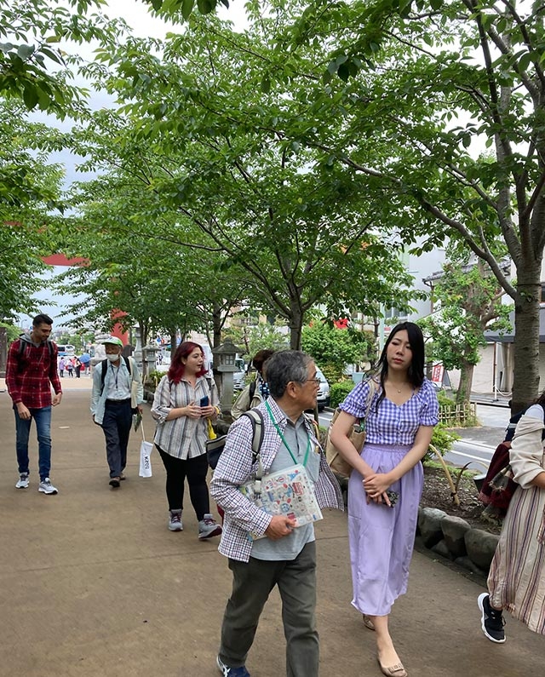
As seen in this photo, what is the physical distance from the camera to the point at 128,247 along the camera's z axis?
1270 cm

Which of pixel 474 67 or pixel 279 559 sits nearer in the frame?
pixel 279 559

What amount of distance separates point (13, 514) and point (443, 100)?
5931mm

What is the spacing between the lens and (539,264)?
506 centimetres

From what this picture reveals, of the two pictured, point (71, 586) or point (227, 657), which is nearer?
point (227, 657)

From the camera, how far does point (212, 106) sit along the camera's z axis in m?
5.83

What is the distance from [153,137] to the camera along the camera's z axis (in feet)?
19.6

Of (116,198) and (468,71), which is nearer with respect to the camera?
(468,71)

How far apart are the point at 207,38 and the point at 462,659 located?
6.71 metres

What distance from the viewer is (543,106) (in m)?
4.65

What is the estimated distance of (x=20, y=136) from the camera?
11625mm

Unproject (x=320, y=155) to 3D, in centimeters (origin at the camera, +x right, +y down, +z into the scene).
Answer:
(52, -199, 664)

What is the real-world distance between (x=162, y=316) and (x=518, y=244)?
1409 centimetres

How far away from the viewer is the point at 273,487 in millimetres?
2549

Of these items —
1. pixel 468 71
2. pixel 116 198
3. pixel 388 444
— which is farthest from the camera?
pixel 116 198

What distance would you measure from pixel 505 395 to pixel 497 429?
42.0ft

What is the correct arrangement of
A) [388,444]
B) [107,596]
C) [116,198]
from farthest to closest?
[116,198] > [107,596] > [388,444]

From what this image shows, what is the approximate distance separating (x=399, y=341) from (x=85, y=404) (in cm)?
1533

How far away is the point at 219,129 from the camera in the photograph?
19.2ft

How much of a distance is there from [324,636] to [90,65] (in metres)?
8.11

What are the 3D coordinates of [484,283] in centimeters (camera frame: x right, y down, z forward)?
(636, -166, 1831)

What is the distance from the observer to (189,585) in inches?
160

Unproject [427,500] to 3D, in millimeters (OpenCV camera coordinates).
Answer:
(1429, 1487, 5621)
